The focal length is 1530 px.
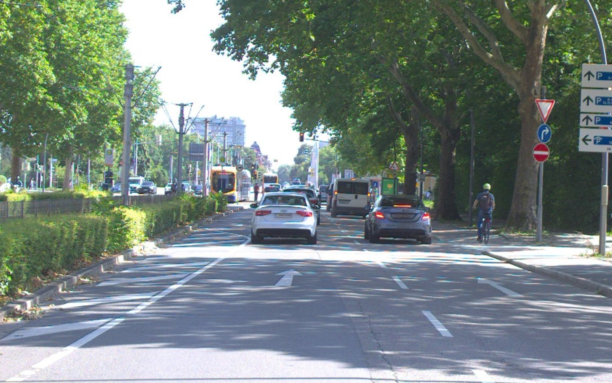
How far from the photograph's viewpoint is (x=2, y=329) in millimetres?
16608

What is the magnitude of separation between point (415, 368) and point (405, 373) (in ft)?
1.37

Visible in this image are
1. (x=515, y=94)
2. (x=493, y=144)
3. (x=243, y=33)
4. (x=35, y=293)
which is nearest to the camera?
(x=35, y=293)

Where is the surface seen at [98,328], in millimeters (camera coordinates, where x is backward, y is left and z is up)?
(-17511, 2373, -1554)

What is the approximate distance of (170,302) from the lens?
2151 centimetres

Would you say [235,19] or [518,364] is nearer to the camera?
[518,364]

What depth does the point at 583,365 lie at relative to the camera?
596 inches

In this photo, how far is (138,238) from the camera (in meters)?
33.5

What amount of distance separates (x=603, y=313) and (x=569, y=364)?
7605mm

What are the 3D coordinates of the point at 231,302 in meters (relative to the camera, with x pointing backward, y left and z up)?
(-21.74, 1.06, -1.56)

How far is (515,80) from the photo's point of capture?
179ft

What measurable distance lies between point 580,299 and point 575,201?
3464cm

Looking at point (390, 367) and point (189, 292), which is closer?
point (390, 367)

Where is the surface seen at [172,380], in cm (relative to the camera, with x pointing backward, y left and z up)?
(-1273, 111, -157)

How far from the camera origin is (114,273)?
27396 millimetres

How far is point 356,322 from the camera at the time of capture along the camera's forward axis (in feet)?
61.2

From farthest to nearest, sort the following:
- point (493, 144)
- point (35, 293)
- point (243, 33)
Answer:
point (493, 144)
point (243, 33)
point (35, 293)

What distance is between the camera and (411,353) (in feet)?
50.2

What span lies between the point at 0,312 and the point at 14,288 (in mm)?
730

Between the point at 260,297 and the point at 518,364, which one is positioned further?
the point at 260,297

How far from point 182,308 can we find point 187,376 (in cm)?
753

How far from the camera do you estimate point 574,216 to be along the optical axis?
6141cm

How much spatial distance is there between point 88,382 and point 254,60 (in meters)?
43.0
